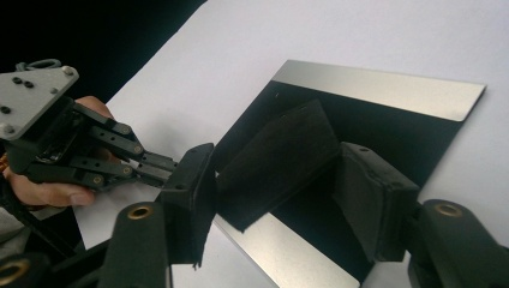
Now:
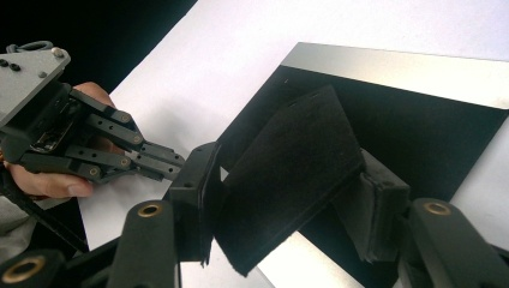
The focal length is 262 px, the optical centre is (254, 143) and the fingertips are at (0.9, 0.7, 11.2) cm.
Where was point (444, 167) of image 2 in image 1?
[412, 169]
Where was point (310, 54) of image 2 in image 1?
[298, 71]
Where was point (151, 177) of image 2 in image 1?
[152, 184]
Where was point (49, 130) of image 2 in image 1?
[54, 142]
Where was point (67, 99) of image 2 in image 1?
[71, 112]
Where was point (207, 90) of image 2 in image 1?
[201, 103]
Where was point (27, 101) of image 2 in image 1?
[39, 115]
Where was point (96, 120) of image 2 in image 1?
[98, 132]
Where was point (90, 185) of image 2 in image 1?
[92, 193]
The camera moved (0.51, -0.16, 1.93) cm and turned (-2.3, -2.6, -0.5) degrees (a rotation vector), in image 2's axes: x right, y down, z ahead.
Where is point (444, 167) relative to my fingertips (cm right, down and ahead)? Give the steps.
Same point in image 1: (412, 169)
Lens distortion: small
Corrected for the turn = (412, 169) rotated by (2.3, 2.6, 0.5) degrees = (428, 160)
Parallax in x = 428 - 444 = -16 px
Pixels from centre = 428 - 254 = 174 px
Depth = (focal length * move right - pixels from centre * move ahead) / parallax = (262 * 0.51 - 174 * 1.93) / (-16) = (133.62 - 335.82) / (-16) = -202.2 / (-16) = 12.6 cm
Right of the camera ≈ 9.3 cm
Down from the camera ≈ 1.1 cm
From the fingertips = (right, down, depth) - fingertips = (9.3, 1.1, 12.6) - (0.9, 0.7, 11.2) = (8.4, 0.4, 1.4) cm
Would the fingertips close on that exact spot? no
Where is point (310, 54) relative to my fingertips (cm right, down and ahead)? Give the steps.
Same point in image 1: (298, 71)
Lens distortion: small
Corrected for the turn = (298, 71) rotated by (2.3, 2.6, 0.5) degrees = (312, 59)
Parallax in y = 59 - 54 = 5 px, too small to triangulate
Depth ≈ 22.3 cm
Right of the camera = (x - centre x) * depth / focal length = (310 - 254) * 22.3 / 262 = 4.8 cm
Down from the camera = (y - centre y) * depth / focal length = (54 - 143) * 22.3 / 262 = -7.6 cm
From the fingertips = (right, down, depth) - fingertips = (4.8, -7.6, 22.3) - (0.9, 0.7, 11.2) = (3.9, -8.3, 11.1) cm
Would the fingertips close on that exact spot? no
